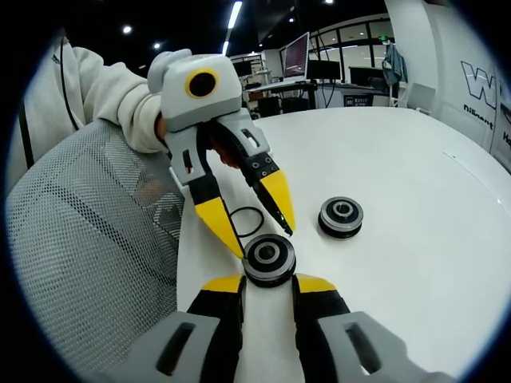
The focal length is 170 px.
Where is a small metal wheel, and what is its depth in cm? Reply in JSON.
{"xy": [268, 262], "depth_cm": 11.6}
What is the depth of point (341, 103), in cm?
168.0
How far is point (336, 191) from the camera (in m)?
0.192
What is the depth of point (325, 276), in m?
0.117
